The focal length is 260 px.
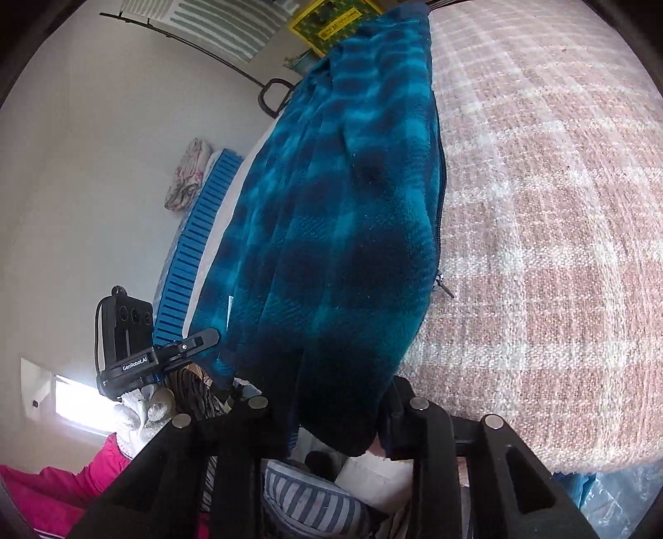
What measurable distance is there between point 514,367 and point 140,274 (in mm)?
2898

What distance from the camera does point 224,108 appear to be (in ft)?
4.829

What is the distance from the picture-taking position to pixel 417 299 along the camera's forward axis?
0.293ft

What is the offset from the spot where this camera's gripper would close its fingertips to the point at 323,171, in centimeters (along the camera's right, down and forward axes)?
(-0.8, -11.1, 2.2)

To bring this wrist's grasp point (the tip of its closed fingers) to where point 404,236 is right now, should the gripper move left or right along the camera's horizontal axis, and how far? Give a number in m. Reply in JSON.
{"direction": "right", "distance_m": 0.026}

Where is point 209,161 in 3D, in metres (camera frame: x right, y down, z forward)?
(-1.111, -1.114, 1.852)

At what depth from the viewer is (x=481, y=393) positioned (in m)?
0.091

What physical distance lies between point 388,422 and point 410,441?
10 mm

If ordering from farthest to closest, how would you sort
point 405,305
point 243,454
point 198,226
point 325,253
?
1. point 198,226
2. point 325,253
3. point 405,305
4. point 243,454

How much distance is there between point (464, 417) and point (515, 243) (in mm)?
85

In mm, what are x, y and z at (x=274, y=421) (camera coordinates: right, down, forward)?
(-20, 44, 74)

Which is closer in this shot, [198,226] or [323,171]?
[323,171]

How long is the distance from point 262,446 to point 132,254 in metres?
2.868

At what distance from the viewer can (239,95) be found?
1.360 meters

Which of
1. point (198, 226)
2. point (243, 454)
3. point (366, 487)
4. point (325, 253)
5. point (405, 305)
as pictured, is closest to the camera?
point (243, 454)

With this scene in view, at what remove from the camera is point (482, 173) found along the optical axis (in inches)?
4.55

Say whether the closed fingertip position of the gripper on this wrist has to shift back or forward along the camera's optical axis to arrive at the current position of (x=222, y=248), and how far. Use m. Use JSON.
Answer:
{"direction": "forward", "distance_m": 0.142}

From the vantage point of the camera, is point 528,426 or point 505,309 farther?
point 505,309

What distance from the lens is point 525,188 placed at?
0.095 meters

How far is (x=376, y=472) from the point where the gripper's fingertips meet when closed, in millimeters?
267

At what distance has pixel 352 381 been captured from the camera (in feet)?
0.313

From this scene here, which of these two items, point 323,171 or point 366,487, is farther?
point 366,487

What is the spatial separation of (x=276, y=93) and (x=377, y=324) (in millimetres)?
1880

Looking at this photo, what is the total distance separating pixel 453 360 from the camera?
10.8 centimetres

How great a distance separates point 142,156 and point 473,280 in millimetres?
3188

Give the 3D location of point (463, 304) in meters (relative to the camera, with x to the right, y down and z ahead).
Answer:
(0.063, 0.009, 0.113)

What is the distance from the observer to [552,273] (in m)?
0.082
